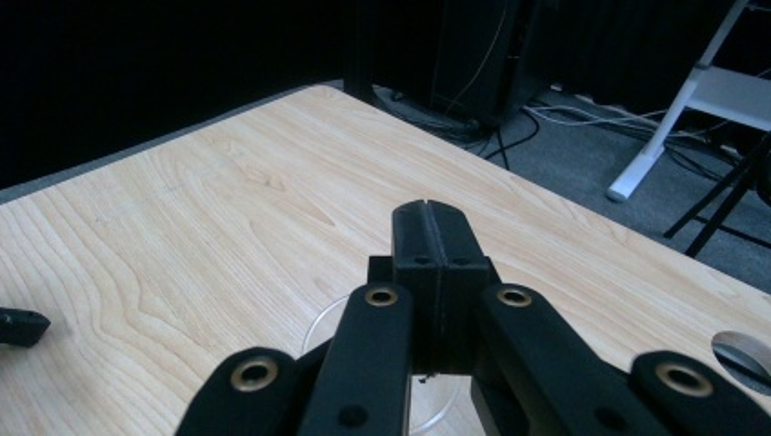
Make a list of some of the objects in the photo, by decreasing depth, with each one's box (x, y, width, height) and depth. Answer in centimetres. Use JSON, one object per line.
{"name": "white metal stand", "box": [606, 0, 165, 202], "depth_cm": 133.4}
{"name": "black metal stand", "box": [664, 134, 107, 124], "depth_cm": 82.8}
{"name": "black metal stand", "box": [178, 202, 593, 234], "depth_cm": 10.1}

